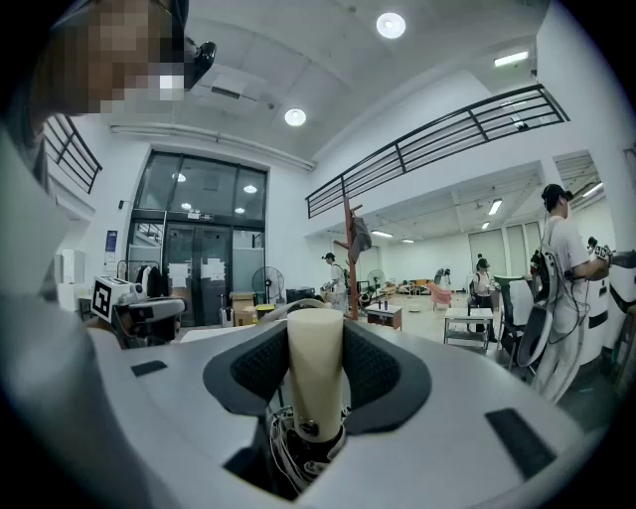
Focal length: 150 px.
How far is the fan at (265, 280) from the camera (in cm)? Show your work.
Actual size ≈ 89.7 cm
Opposite edges: (256, 271), (280, 295)
Size in the image = √((280 - 256)² + (295 - 271)²) = 34 px
Depth = focal length × actual size / size in the image = 150 × 89.7 / 34 = 395.7 cm
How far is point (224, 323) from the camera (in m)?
2.521
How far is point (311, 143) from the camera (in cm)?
403.1
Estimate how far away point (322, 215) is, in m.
3.871
